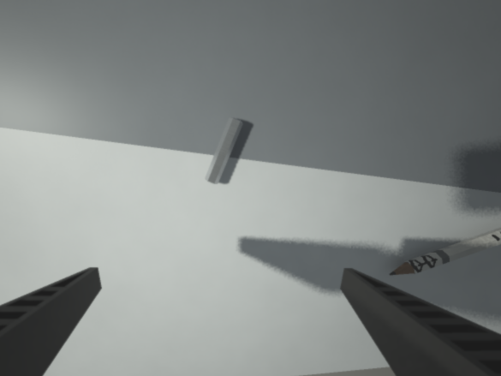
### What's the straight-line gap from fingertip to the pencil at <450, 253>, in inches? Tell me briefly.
The gap from the gripper tips to the pencil at <450, 253> is around 6.6 inches.

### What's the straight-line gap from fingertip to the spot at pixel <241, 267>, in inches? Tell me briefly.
The gap from the gripper tips to the spot at pixel <241, 267> is around 2.7 inches.

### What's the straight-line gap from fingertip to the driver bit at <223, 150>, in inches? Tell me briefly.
The gap from the gripper tips to the driver bit at <223, 150> is around 2.8 inches.

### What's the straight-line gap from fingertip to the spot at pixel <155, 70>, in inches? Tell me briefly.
The gap from the gripper tips to the spot at pixel <155, 70> is around 4.6 inches.

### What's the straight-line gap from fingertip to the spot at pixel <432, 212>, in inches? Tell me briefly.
The gap from the gripper tips to the spot at pixel <432, 212> is around 6.2 inches.

